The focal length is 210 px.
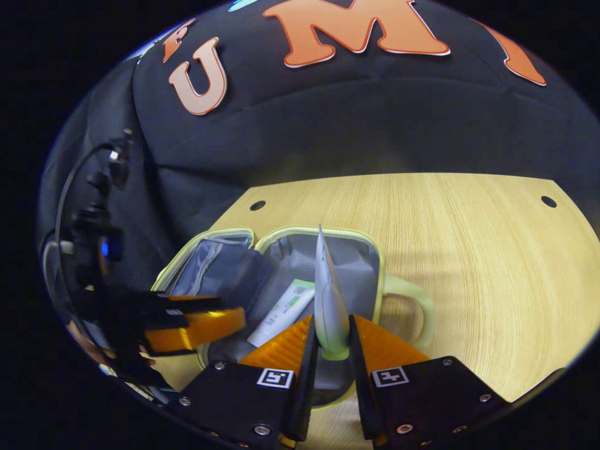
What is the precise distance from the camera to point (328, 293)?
11.3 cm

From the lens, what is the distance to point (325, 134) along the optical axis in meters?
0.503

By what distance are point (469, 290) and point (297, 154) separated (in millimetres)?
571

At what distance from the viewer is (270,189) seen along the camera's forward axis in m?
0.698

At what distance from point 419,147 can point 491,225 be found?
288mm

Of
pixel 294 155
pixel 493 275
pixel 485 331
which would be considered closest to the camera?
pixel 485 331

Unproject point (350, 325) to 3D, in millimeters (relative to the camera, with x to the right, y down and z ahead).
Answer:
(32, 76, 119)

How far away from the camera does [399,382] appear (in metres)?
0.050

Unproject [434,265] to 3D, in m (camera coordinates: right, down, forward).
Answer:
(0.210, 0.068, 0.269)

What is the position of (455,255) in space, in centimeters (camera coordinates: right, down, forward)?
(25.4, 5.2, 26.4)

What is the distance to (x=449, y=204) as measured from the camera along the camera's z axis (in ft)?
1.187

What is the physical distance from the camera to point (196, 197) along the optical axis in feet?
2.775

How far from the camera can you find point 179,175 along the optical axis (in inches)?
31.93

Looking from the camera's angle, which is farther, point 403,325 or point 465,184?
point 465,184

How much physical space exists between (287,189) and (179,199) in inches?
21.39

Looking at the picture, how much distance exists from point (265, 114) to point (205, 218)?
53.8 centimetres

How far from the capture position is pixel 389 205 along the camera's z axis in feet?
1.392

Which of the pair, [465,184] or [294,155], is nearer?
[465,184]

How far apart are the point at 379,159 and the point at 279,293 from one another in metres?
0.464

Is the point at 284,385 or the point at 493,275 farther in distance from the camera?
the point at 493,275

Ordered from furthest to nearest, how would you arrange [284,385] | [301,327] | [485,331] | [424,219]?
[424,219]
[485,331]
[301,327]
[284,385]

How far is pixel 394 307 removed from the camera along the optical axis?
0.778 feet

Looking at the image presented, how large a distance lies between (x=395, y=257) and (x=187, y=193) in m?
0.881
